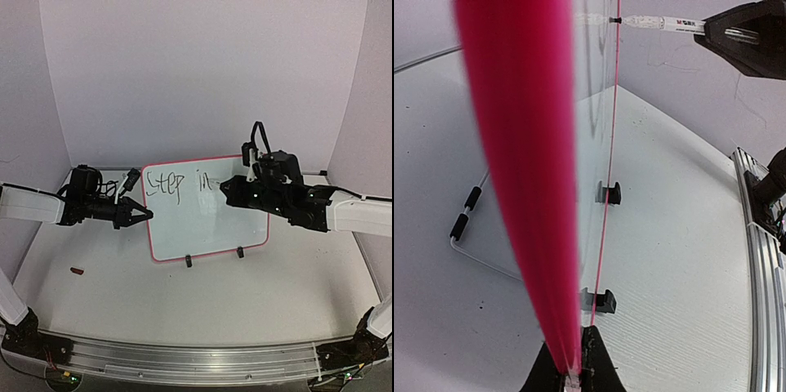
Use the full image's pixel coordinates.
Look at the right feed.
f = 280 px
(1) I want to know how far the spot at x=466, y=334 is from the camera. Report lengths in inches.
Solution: about 7.8 inches
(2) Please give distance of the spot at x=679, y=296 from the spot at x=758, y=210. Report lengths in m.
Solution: about 0.340 meters
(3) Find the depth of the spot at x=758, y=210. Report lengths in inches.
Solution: about 20.7 inches
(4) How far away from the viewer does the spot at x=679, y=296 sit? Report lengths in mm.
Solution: about 317 millimeters
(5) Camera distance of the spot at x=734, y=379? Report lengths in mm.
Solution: about 263 millimeters
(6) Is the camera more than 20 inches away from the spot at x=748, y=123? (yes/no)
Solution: yes
